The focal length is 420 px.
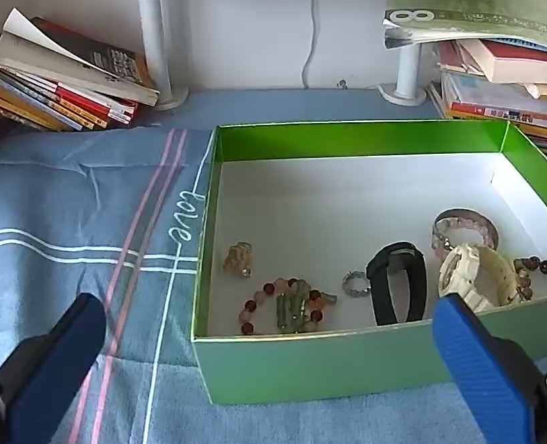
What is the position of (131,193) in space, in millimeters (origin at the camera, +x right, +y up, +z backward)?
(-137, 26, -385)

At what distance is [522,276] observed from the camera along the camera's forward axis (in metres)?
0.258

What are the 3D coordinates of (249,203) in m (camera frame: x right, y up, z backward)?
(-0.021, 0.016, -0.362)

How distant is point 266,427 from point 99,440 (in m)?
0.099

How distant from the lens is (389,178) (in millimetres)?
368

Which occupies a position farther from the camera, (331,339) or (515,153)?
(515,153)

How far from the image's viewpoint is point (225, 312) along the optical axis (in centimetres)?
27.6

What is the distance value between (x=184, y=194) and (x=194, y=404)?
0.683 feet

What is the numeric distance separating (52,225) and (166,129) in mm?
177

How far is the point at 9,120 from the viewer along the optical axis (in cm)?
50.2

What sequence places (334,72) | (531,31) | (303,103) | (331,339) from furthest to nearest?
(334,72)
(303,103)
(531,31)
(331,339)

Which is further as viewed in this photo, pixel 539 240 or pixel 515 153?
pixel 515 153

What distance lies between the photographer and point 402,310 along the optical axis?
275 millimetres

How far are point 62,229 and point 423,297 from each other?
1.016ft

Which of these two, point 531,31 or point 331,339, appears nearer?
point 331,339

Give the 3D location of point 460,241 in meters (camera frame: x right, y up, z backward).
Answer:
(0.158, -0.019, -0.325)

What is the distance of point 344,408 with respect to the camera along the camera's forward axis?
0.225 meters

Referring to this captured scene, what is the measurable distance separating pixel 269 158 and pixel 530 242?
0.807ft

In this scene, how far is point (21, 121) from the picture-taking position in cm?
47.3

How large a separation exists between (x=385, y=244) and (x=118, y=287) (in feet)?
0.695

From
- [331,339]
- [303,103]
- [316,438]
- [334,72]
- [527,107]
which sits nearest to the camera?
[331,339]

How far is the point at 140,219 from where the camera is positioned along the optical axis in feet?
1.165

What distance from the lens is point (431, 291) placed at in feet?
0.940
